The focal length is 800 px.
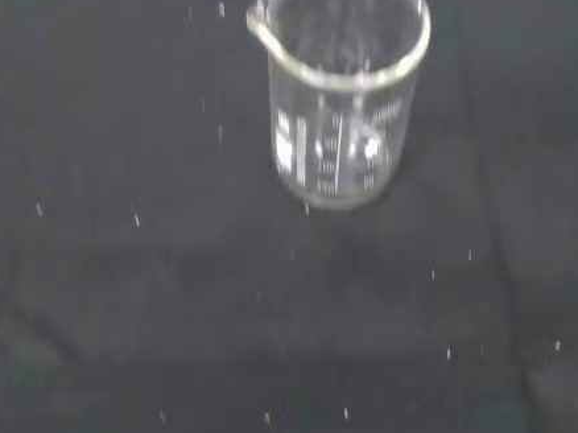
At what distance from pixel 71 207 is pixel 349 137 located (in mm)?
140

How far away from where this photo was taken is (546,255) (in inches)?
14.83

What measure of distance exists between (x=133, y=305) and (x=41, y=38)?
171mm

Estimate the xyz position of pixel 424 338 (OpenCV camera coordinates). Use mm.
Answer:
(60, 54, 356)

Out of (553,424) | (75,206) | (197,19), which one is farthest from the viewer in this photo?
(197,19)

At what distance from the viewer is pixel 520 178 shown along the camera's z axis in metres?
0.398

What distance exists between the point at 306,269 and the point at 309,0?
123 mm

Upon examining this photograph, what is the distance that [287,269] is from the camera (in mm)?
373

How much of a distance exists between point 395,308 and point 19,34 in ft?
0.834

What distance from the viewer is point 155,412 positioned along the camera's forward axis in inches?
13.41

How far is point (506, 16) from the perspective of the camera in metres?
0.454

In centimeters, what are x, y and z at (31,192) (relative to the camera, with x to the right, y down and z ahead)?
(-12.4, -1.2, 39.5)

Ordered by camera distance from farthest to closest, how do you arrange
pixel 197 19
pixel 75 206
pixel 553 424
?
pixel 197 19 > pixel 75 206 > pixel 553 424

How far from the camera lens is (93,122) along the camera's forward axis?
0.416 meters

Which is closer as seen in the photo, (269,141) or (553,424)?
(553,424)

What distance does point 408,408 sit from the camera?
0.341 meters

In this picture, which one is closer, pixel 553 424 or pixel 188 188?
pixel 553 424

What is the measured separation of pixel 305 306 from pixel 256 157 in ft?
0.278

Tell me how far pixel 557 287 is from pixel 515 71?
129mm

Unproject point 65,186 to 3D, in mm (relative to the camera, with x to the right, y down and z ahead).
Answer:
(-108, -15, 396)

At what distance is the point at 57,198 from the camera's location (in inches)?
15.46

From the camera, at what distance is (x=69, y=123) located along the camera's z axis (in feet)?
1.364

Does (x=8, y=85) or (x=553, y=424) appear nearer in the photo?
(x=553, y=424)
